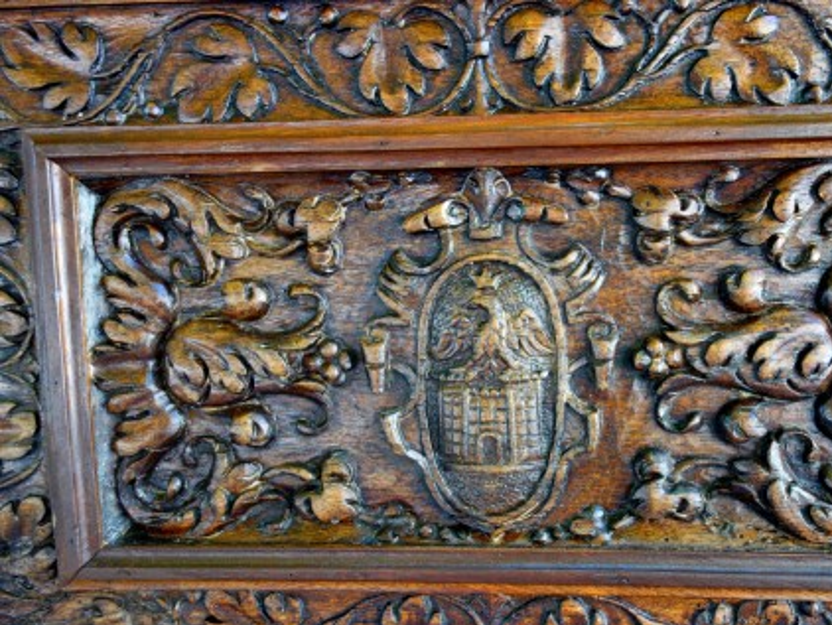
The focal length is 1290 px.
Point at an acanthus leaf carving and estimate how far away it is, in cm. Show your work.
Pixel: (789, 344)
Opposite edges: (734, 174), (825, 541)
Span in pixels = √((825 − 734)² + (541 − 174)²) = 378 px
True span ≈ 25.9 cm
Depth = focal length × true span / span in pixels = 1290 × 25.9 / 378 = 88.4 cm
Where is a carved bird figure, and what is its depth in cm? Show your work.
Pixel: (495, 332)
Opposite edges: (450, 326), (551, 342)
Span in pixels = √((551 − 450)² + (342 − 326)²) = 102 px
True span ≈ 7.0 cm
Depth = focal length × true span / span in pixels = 1290 × 7.0 / 102 = 88.5 cm
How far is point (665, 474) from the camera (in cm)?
90.2
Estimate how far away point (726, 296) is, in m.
0.889
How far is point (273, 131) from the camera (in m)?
0.883
